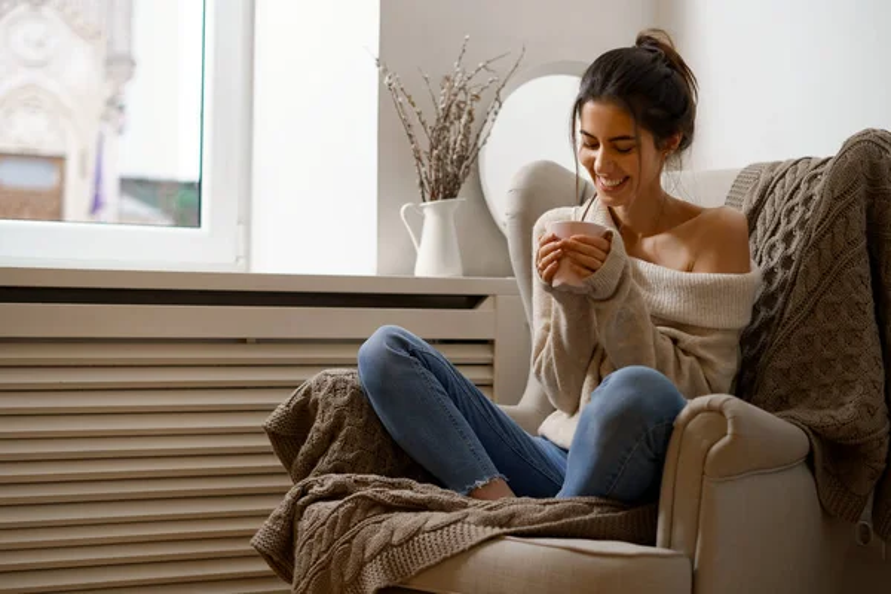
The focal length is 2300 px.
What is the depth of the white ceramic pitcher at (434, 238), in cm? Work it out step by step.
Endpoints: (431, 201), (431, 277)
Physical span ≈ 17.3 cm
Span in pixels = 277 − 201 = 76 px
Distance from the camera = focal length × physical span / span in pixels = 2300 × 17.3 / 76 = 523.6 cm
